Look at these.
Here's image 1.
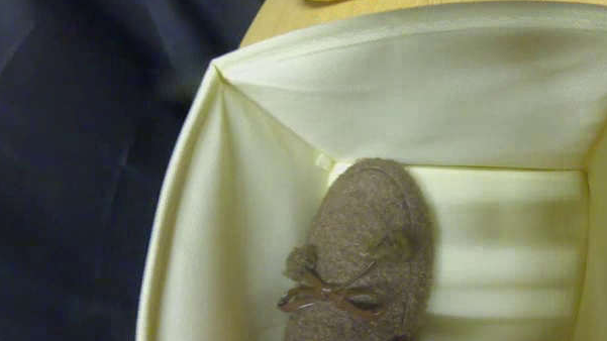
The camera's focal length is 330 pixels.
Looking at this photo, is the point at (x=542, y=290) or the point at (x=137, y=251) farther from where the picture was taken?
point at (x=137, y=251)
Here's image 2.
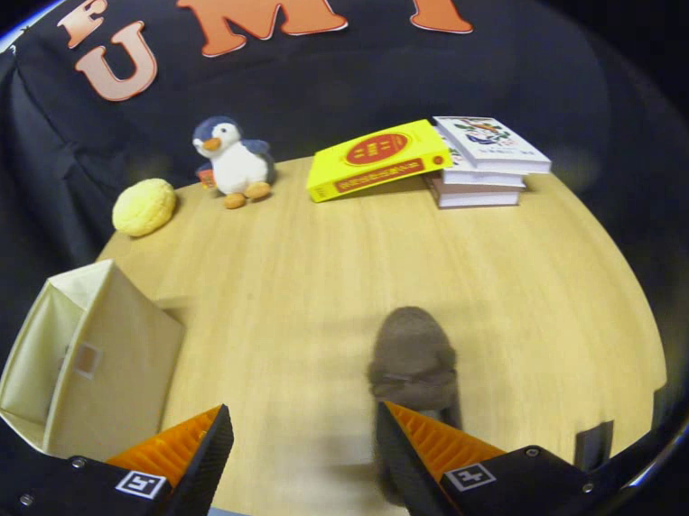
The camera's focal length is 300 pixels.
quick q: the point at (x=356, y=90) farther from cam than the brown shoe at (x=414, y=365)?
yes
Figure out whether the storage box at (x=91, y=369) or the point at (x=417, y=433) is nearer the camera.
point at (x=417, y=433)
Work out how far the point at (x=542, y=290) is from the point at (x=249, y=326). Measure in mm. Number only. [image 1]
189
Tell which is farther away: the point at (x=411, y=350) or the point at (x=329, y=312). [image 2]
point at (x=329, y=312)
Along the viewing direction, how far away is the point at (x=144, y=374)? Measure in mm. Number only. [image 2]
266
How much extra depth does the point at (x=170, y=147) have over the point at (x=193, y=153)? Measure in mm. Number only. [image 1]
602
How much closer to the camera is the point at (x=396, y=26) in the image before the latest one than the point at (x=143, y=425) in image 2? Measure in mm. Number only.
125
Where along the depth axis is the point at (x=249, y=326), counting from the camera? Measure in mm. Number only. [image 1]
165
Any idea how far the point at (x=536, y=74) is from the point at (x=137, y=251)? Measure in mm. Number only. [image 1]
731
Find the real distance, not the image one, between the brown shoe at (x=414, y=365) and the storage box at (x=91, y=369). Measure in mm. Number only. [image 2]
312
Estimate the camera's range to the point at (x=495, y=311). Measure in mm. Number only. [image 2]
335
